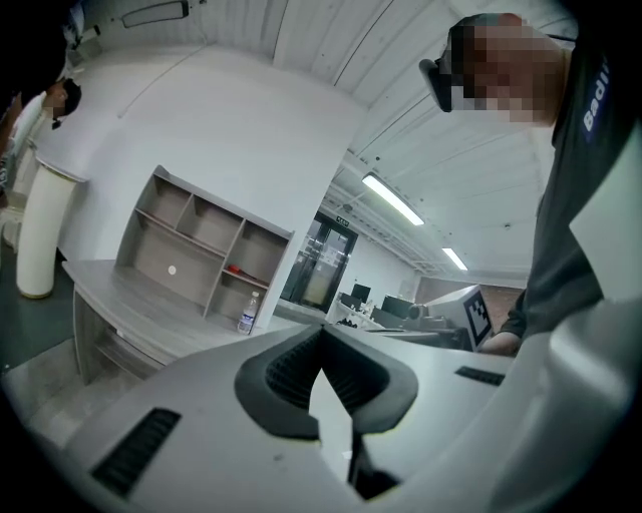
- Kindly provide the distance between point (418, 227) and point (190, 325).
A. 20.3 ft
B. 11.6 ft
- B
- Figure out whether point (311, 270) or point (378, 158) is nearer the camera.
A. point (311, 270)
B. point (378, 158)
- B
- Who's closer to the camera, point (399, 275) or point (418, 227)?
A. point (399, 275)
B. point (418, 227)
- B
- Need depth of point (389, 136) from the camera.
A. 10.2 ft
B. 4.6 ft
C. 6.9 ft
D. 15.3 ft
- B
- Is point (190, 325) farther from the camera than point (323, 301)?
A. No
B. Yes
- A
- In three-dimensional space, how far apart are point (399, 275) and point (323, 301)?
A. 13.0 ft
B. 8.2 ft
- B
